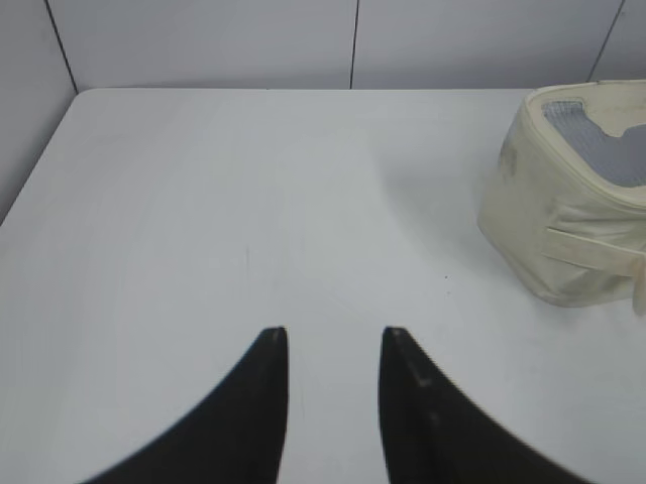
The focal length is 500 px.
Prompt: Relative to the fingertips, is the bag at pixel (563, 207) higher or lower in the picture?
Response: The bag at pixel (563, 207) is higher in the picture.

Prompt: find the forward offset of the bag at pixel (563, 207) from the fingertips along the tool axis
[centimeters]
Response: The remaining forward travel before the fingers are even with the bag at pixel (563, 207) is 23.9 centimeters.

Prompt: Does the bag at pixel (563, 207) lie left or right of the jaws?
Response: Aligning the TCP with the bag at pixel (563, 207) requires a shift to the right.

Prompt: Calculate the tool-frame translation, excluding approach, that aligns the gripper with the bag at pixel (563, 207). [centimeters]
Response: The alignment correction needed for the bag at pixel (563, 207) in the gripper frame is 16.7 centimeters to the right and 4.0 centimeters down.

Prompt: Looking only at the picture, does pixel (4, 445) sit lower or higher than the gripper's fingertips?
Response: In the picture, pixel (4, 445) appears lower than the gripper's fingertips.

